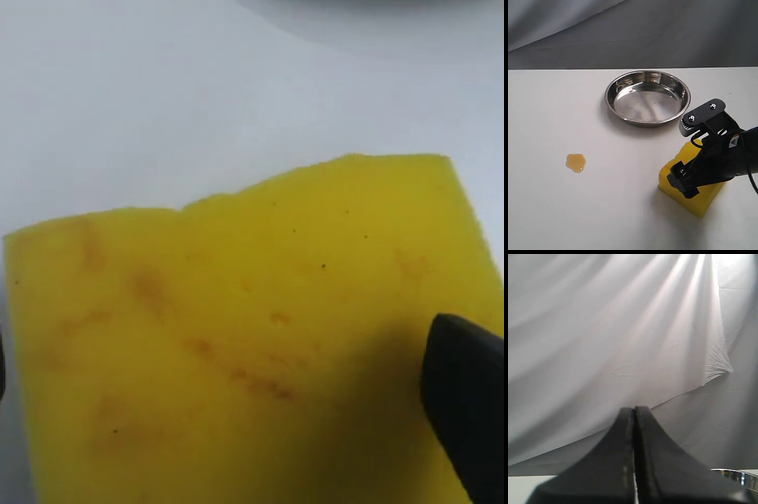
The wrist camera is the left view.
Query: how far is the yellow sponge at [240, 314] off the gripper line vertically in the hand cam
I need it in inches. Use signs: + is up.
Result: 0.4
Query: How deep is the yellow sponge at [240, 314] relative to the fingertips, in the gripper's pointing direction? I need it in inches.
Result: 0.5
